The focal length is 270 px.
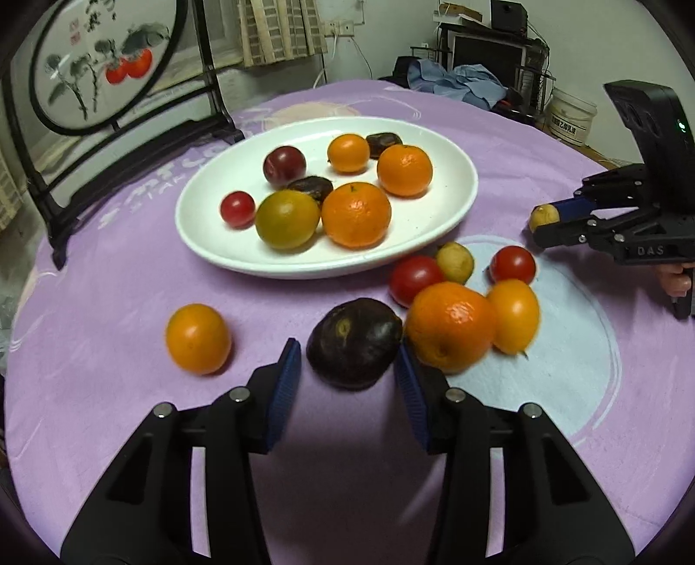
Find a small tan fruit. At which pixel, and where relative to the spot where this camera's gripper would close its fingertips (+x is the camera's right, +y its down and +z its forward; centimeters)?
(455, 262), offset (6.1, -4.2, 1.2)

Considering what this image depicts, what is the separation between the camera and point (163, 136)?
306 mm

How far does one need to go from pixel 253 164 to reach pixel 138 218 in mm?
151

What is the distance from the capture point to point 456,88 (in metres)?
0.857

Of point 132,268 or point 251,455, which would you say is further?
point 132,268

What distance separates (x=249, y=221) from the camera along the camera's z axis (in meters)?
0.195

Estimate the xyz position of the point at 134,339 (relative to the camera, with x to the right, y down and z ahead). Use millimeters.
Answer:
(-147, 44, 137)

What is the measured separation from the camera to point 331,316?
0.120 metres

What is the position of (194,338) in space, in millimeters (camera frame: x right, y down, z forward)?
(-73, 30, 111)

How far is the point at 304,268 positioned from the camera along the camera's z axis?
0.125 metres

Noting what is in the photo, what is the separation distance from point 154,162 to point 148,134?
24.67 inches

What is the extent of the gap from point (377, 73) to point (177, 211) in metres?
1.411

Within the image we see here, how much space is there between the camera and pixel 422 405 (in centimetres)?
7.7

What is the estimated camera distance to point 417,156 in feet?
0.609

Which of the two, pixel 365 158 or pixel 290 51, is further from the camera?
pixel 290 51

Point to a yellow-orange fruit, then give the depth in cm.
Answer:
(515,315), 11.0 cm

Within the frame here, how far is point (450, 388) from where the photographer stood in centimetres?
7.8

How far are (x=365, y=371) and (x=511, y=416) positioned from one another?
6.1 centimetres
